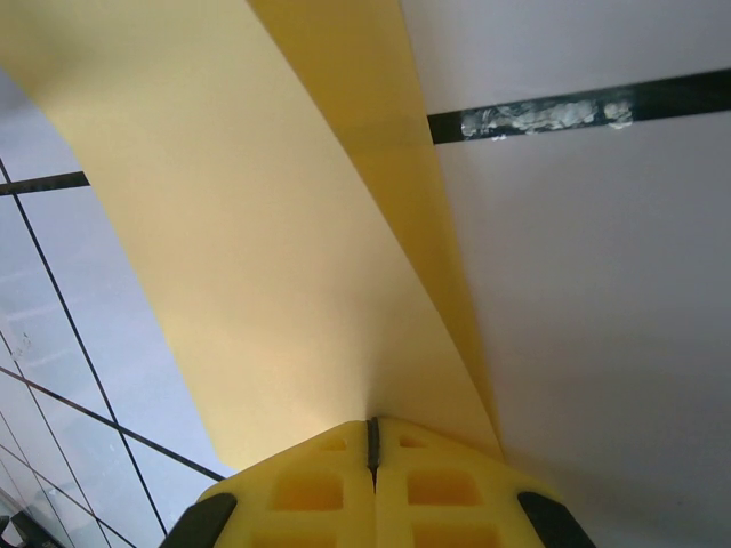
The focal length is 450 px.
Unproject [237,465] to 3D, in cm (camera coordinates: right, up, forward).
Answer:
(-3.9, -5.6, 13.5)

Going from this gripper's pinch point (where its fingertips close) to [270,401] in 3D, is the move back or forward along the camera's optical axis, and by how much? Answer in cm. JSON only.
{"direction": "forward", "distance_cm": 1.8}

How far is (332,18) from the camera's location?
63mm

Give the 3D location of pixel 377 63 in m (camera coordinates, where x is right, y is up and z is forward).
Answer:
(0.002, 0.030, 0.062)

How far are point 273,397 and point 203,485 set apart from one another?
7.6 cm

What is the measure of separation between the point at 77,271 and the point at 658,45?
0.535ft

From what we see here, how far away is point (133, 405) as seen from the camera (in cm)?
16.7

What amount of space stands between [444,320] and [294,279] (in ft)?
0.103

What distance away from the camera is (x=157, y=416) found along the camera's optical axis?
0.158m

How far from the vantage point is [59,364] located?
0.646ft

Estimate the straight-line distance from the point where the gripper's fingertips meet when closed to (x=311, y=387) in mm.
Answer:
18

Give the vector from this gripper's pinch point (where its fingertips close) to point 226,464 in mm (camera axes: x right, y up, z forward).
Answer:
(-45, -24, 47)

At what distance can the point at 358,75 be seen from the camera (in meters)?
0.065

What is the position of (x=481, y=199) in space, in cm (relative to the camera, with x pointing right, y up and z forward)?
(1.6, 1.1, 6.2)

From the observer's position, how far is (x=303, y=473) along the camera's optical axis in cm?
7.0

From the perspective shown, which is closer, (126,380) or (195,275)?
(195,275)

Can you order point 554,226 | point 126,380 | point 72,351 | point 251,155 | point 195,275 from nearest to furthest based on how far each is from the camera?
point 554,226, point 251,155, point 195,275, point 126,380, point 72,351

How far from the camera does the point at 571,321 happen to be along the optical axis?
0.062 meters

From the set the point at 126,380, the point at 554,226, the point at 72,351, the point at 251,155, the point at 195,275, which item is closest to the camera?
the point at 554,226

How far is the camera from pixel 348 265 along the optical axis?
7.9 cm

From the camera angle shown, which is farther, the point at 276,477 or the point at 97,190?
the point at 97,190

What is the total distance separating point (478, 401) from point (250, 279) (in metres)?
0.052

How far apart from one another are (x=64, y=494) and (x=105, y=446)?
0.486 ft

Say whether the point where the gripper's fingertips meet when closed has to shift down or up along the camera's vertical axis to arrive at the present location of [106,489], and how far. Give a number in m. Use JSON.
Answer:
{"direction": "down", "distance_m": 0.077}

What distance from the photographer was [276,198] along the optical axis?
3.24 inches

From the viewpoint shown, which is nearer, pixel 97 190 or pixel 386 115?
pixel 386 115
